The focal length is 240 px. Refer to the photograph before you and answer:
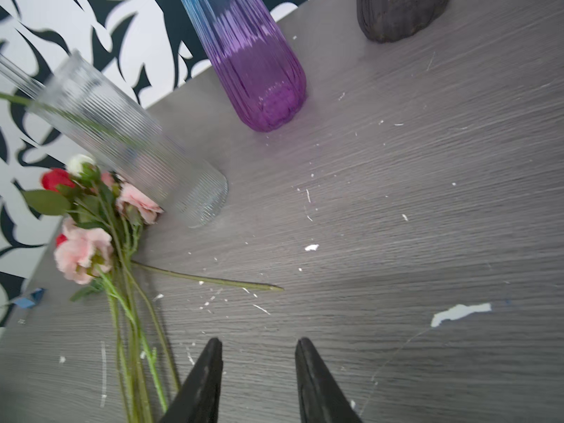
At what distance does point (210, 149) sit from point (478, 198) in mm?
357

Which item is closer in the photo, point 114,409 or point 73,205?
point 114,409

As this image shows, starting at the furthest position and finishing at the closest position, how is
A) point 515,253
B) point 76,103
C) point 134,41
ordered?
1. point 134,41
2. point 76,103
3. point 515,253

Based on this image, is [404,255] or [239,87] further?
[239,87]

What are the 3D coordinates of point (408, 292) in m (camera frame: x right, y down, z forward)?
(0.091, 0.055, 0.181)

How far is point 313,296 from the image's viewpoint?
20.9cm

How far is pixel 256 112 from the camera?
31.7 centimetres

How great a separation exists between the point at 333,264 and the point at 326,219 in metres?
0.044

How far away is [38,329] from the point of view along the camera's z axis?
1.322 feet

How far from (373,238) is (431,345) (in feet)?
0.259

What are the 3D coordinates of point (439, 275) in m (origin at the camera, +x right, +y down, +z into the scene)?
(0.110, 0.043, 0.178)

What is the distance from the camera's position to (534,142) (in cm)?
19.1

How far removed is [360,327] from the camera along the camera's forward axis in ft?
0.602

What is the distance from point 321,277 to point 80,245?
333mm

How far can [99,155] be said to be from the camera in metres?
0.226

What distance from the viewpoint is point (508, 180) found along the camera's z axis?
187 millimetres

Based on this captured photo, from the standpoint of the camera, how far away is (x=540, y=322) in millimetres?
148
